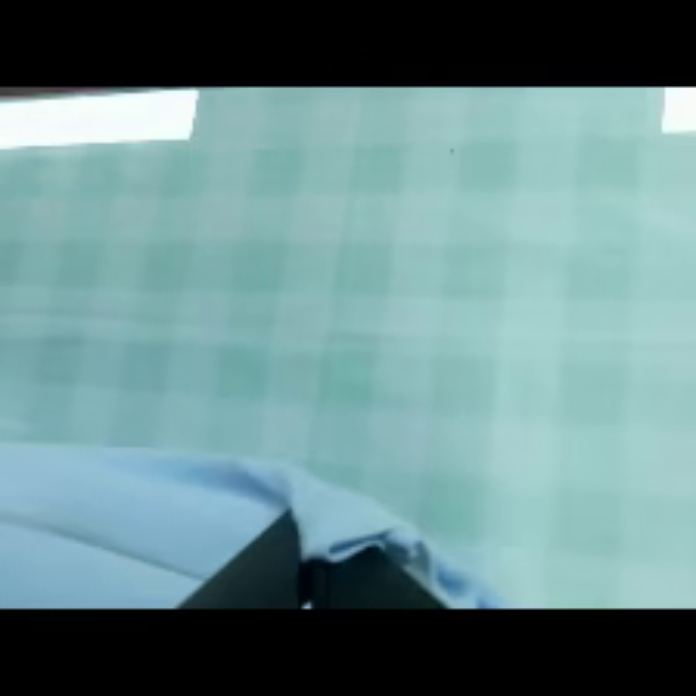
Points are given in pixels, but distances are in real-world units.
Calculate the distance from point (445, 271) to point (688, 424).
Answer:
0.18 metres.
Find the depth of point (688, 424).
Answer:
0.43 metres.
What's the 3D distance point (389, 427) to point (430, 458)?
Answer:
0.03 metres.
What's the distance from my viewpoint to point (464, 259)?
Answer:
0.49 metres.
